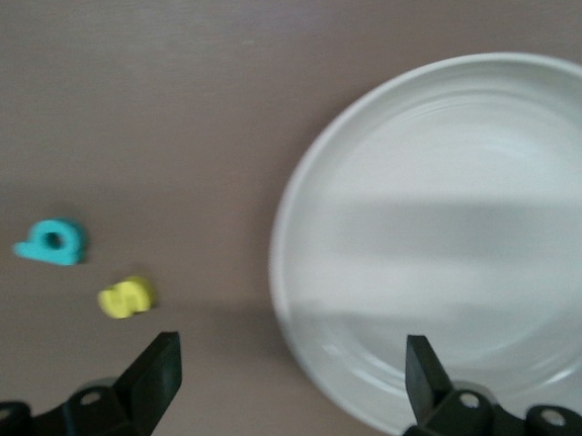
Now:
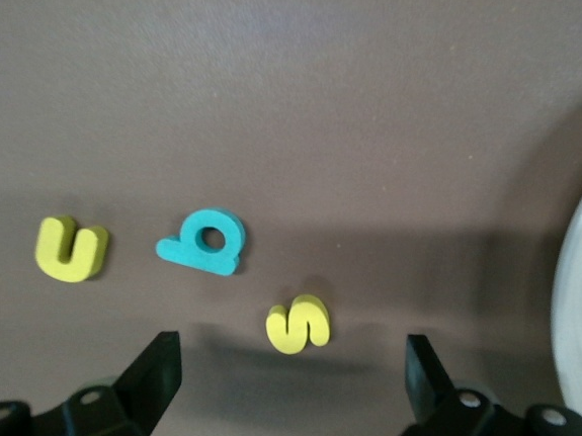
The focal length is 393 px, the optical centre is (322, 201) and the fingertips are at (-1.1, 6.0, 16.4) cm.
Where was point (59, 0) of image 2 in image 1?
out of view
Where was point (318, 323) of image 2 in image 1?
[140, 296]
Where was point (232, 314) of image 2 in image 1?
[74, 291]
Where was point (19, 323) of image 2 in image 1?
out of view
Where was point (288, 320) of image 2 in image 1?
[118, 294]
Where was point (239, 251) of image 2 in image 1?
[76, 248]
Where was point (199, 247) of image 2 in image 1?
[44, 246]
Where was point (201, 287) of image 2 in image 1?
[49, 274]
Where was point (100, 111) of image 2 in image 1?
out of view
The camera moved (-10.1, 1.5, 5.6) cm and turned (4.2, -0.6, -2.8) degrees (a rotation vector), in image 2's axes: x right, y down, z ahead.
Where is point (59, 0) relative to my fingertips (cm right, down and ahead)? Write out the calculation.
In image 1: out of view, so can't triangulate
Depth ≈ 14.9 cm
Right of the camera ≈ -10.1 cm
Down from the camera ≈ -7.7 cm
From the fingertips = (right, down, depth) - fingertips = (-10.1, -7.7, 14.9) - (-1.1, 6.0, 16.4) = (-9.0, -13.7, -1.5) cm
Between the fingers? no
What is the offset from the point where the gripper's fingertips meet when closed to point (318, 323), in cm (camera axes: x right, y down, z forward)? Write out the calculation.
In image 1: (140, 296)
Lens distortion: small
Corrected for the turn = (140, 296) rotated by (-4.2, 0.6, 2.8) degrees = (136, 317)
Shift in x = 136 - 318 = -182 px
Pixels from centre = 136 - 322 = -186 px
Depth = (focal length * move right - pixels from centre * move ahead) / shift = (393 * (-10.1) - (-186) * 5.6) / (-182) = (-3969.3 - (-1041.6)) / (-182) = -2927.7 / (-182) = 16.1 cm
Right of the camera = (x - centre x) * depth / focal length = (318 - 322) * 16.1 / 393 = -0.2 cm
Down from the camera = (y - centre y) * depth / focal length = (323 - 201) * 16.1 / 393 = 5.0 cm
From the fingertips = (right, down, depth) - fingertips = (-0.2, 5.0, 16.1) - (-1.1, 6.0, 16.4) = (0.9, -1.0, -0.3) cm
Between the fingers? yes
